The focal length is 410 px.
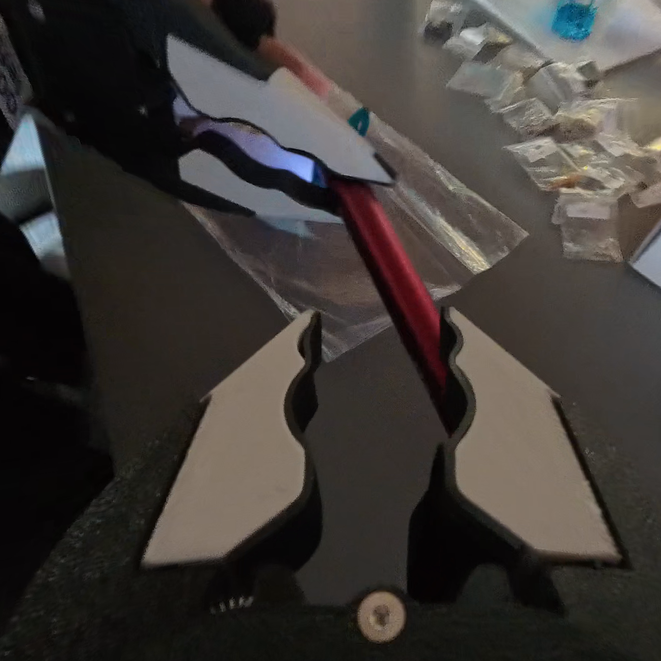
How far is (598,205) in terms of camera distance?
28.4 centimetres

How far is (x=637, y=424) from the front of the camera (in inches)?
8.40

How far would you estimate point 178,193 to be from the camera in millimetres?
238

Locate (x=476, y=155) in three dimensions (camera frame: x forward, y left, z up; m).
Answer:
(0.328, -0.120, 0.141)

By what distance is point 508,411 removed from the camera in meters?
0.08

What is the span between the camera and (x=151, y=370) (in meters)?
0.27

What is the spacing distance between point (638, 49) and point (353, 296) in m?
0.38

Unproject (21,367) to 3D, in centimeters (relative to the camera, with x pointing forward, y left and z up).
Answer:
(22.6, 15.0, -2.0)

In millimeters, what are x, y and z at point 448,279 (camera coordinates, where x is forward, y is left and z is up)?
(273, -82, 34)

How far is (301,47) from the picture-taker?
0.42m

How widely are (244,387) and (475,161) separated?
0.30 meters

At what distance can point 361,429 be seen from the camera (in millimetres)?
233

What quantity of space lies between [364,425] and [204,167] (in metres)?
0.16

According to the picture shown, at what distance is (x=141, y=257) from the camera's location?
0.31m

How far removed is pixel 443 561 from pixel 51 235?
0.41 metres

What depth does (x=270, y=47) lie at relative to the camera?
0.637 ft
